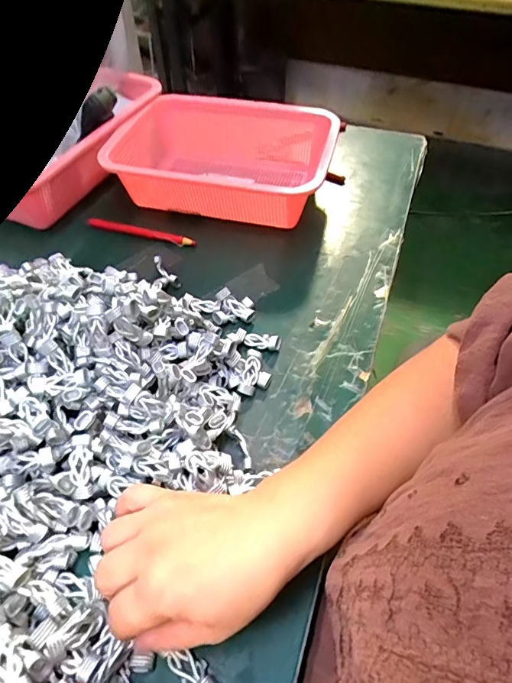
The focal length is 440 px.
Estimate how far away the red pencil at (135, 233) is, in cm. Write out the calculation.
Edges: (87, 221), (196, 244)
Physical size across the view ~ 13.3 cm
Apparent size = sqrt((196 - 87)**2 + (244 - 221)**2) = 111 px
Depth = focal length * physical size / apparent size = 440 * 13.3 / 111 = 52.7 cm
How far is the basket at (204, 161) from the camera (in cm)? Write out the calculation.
Edges: (102, 145), (325, 179)
Physical size across the view ~ 28.7 cm
Apparent size = sqrt((325 - 102)**2 + (179 - 145)**2) = 226 px
Depth = focal length * physical size / apparent size = 440 * 28.7 / 226 = 55.9 cm
